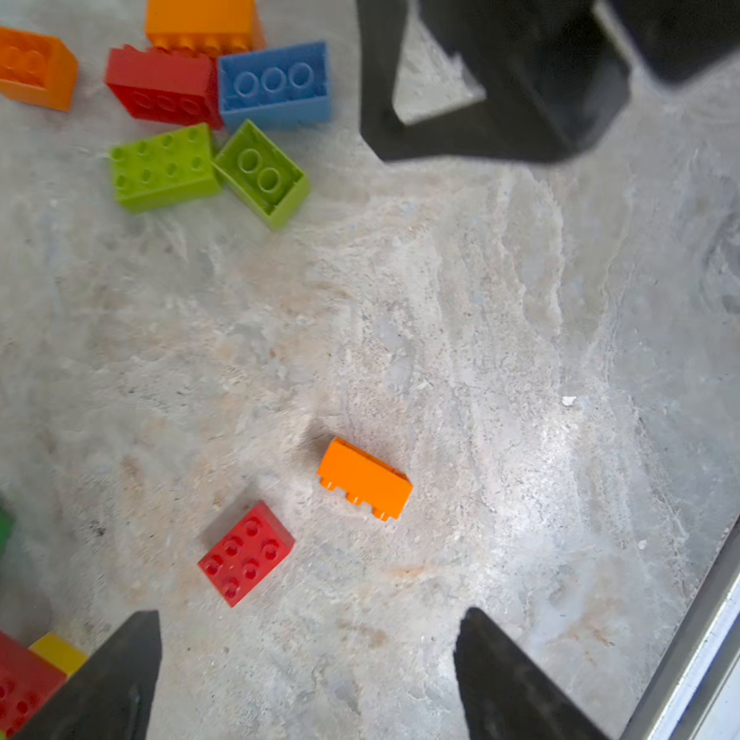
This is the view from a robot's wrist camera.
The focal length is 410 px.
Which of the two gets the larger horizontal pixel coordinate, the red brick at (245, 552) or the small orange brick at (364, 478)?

the small orange brick

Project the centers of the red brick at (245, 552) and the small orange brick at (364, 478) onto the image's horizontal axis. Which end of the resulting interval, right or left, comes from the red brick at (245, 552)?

left

